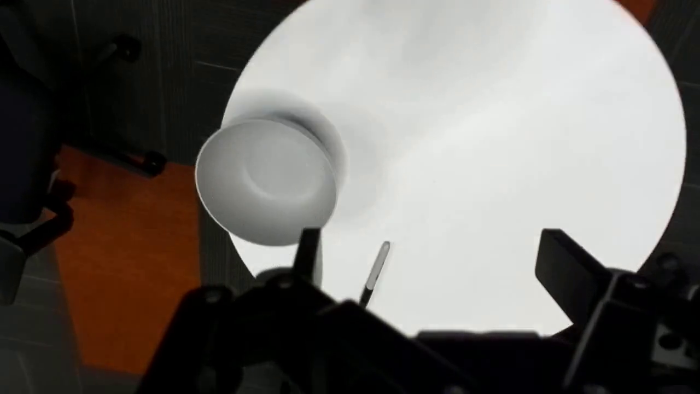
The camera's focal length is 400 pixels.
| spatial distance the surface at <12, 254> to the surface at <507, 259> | 94.7 centimetres |
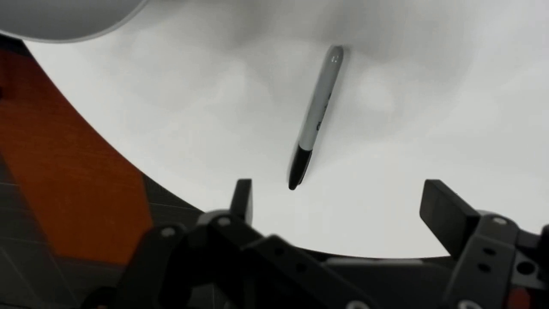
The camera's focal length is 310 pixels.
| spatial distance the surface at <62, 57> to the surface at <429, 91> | 27.6 centimetres |
